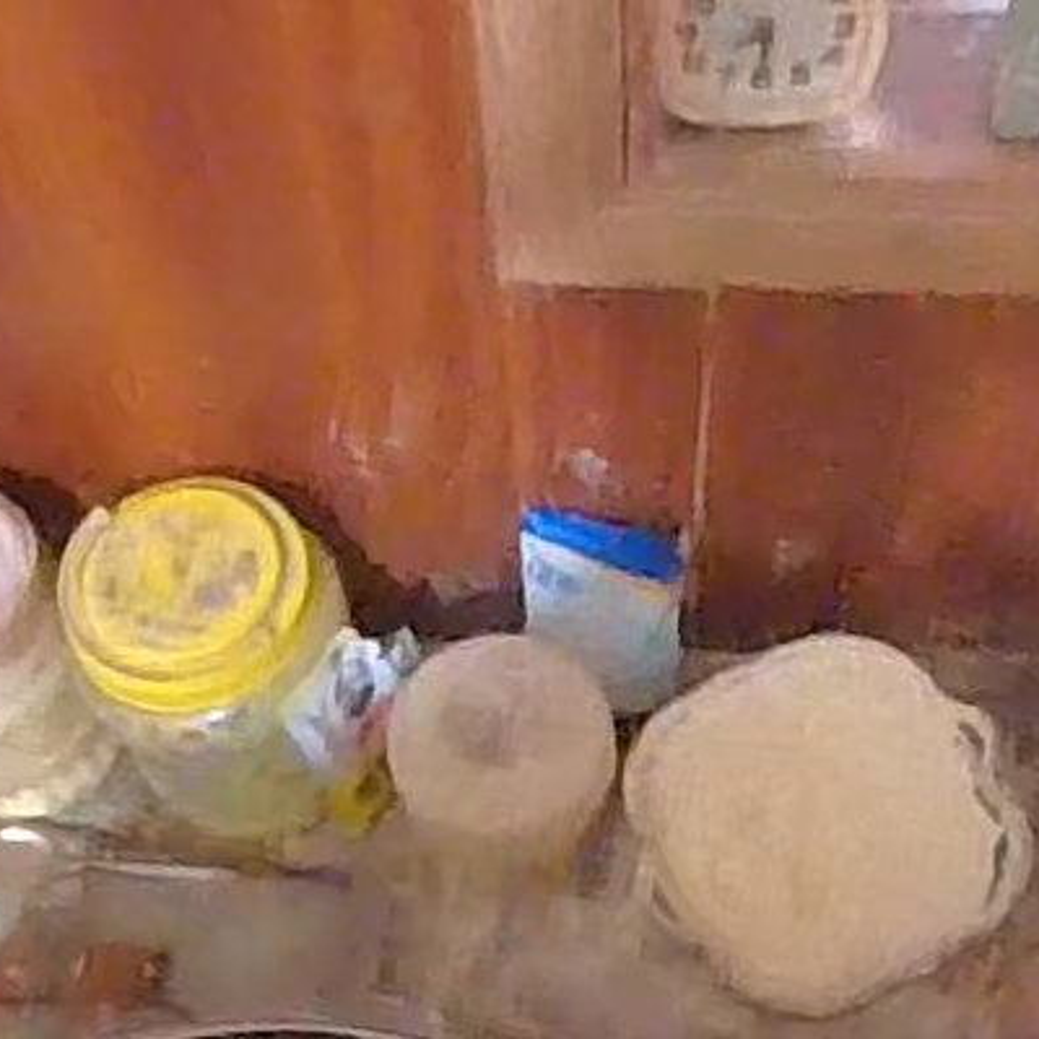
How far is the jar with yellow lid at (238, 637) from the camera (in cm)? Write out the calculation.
Opposite edges: (240, 480), (240, 840)
Actual size ≈ 19.1 cm
Apparent size = 840 − 480 = 360 px
Focal length ≈ 1630 px
Distance from the camera = focal length × actual size ÷ apparent size = 1630 × 19.1 ÷ 360 = 86.5 cm
